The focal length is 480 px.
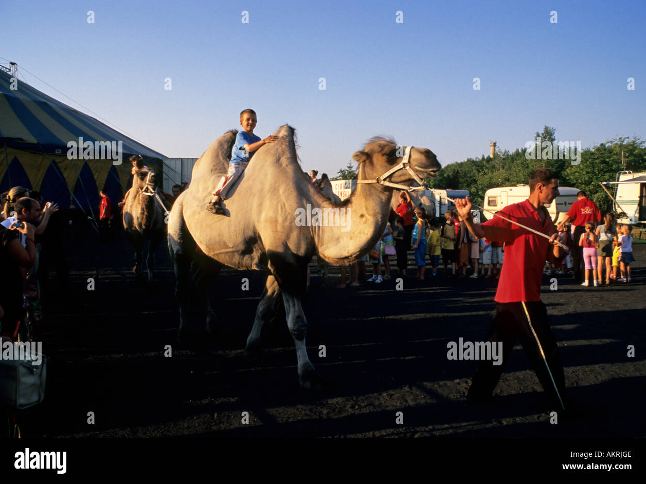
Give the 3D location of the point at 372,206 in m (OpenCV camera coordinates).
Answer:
(0.48, -0.35, 4.69)

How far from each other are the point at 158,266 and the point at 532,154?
11.4 metres

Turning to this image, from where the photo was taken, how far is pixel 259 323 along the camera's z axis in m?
6.02

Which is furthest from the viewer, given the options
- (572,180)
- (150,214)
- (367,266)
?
(572,180)

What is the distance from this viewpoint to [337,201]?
5.38 m

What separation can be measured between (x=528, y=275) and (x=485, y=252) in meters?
9.75

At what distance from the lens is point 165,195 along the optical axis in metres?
13.0

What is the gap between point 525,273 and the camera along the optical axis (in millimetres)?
4274

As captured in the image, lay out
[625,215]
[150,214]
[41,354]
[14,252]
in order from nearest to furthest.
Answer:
[41,354], [14,252], [150,214], [625,215]

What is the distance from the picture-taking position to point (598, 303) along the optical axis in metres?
9.45

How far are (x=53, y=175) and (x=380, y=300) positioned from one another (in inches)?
697

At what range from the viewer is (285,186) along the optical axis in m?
5.30

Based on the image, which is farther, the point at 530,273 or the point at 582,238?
the point at 582,238

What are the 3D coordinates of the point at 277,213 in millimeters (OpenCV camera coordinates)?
(-495, -310, 5215)

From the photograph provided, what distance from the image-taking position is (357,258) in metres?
4.90

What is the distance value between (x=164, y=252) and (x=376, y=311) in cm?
1361

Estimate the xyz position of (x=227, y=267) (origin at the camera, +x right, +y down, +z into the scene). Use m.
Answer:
(-3.12, 0.84, 15.59)

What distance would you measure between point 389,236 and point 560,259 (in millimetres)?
8313

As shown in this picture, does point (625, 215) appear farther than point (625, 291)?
Yes

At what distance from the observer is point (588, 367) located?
5.57 metres

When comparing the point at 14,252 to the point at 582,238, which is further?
the point at 582,238

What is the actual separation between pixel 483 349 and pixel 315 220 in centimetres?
214

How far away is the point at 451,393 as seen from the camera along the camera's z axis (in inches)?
188
